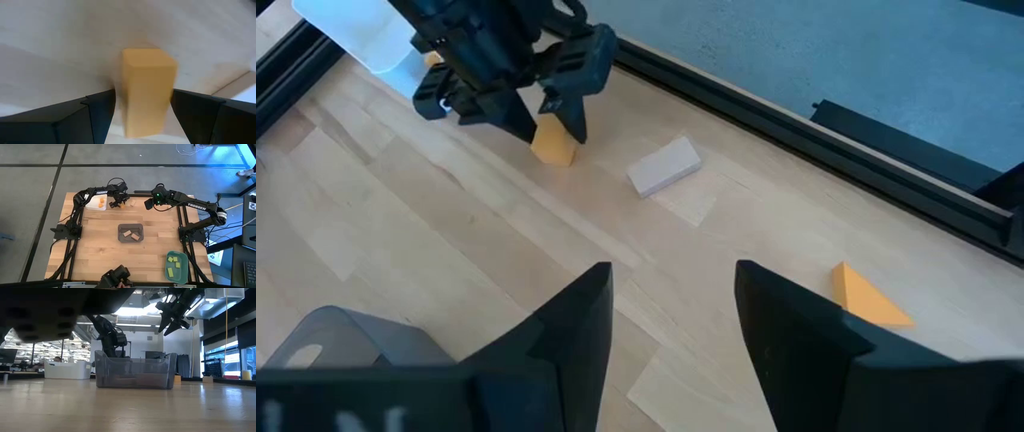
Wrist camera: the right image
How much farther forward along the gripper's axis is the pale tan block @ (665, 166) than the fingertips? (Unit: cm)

23.8 centimeters

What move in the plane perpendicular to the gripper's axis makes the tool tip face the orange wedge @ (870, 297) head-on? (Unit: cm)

right 15.7 centimeters and down 9.7 centimeters

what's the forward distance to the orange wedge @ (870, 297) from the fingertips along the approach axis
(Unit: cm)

14.3 centimeters

